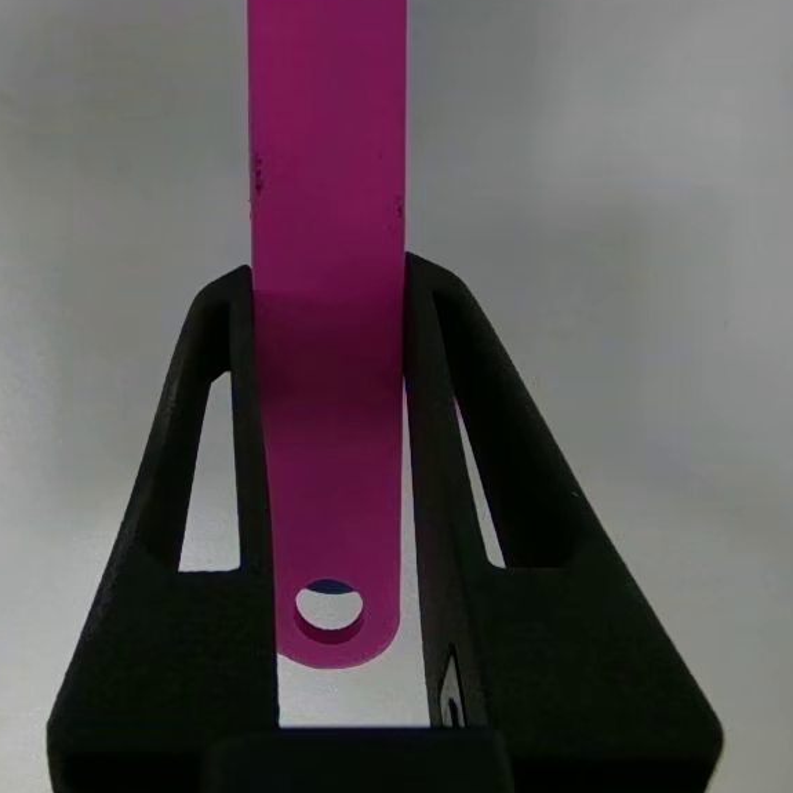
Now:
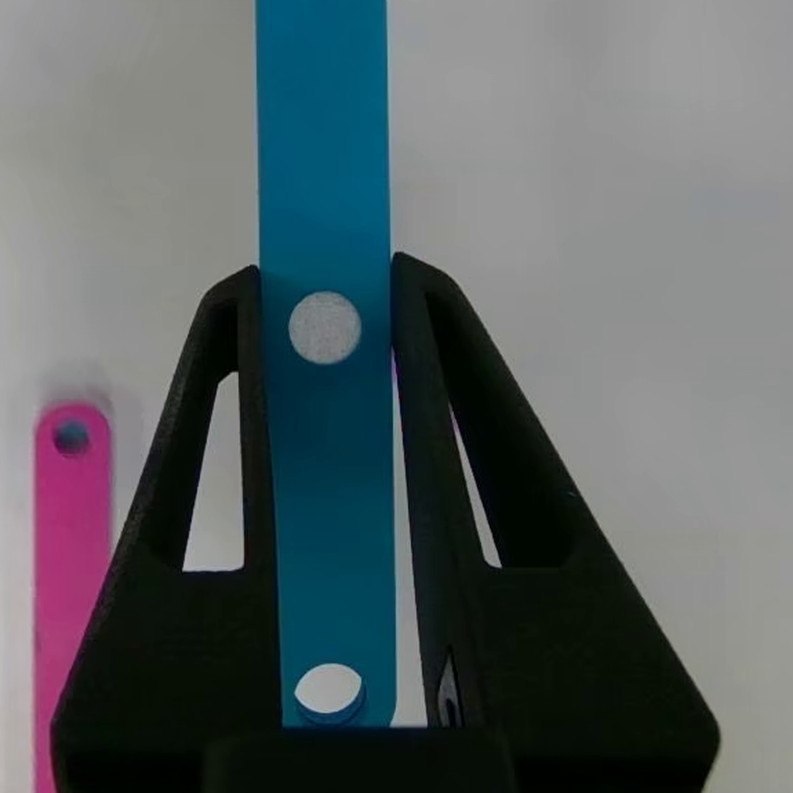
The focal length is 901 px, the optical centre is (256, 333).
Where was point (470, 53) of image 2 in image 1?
out of view
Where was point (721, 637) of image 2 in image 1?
out of view
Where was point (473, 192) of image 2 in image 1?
out of view
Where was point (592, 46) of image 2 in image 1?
out of view
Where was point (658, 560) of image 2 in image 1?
out of view
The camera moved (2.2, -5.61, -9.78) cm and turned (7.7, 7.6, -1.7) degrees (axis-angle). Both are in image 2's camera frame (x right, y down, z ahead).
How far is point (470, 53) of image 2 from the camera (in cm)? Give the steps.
Same point in image 1: out of view, so can't triangulate
Depth by eye: about 25.6 cm
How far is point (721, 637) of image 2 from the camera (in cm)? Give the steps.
Same point in image 1: out of view, so can't triangulate
Depth by eye: about 27.1 cm
